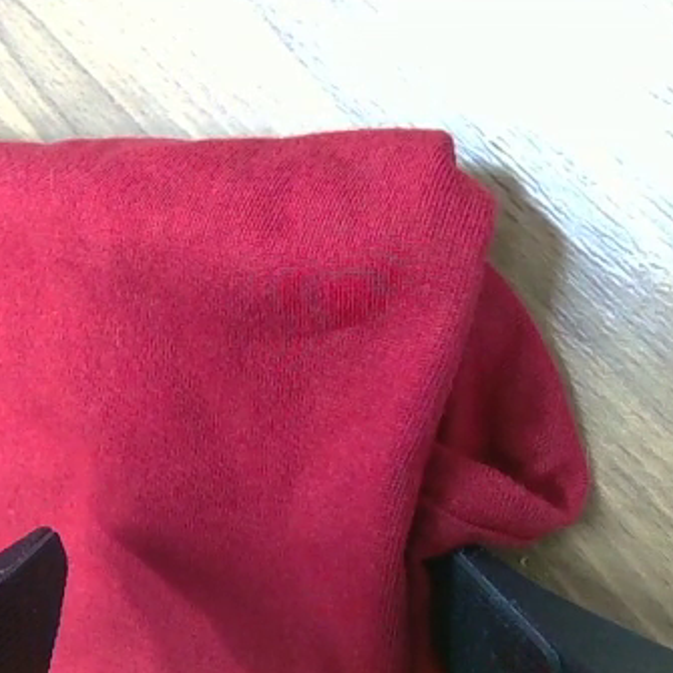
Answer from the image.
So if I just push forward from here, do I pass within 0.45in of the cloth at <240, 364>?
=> No
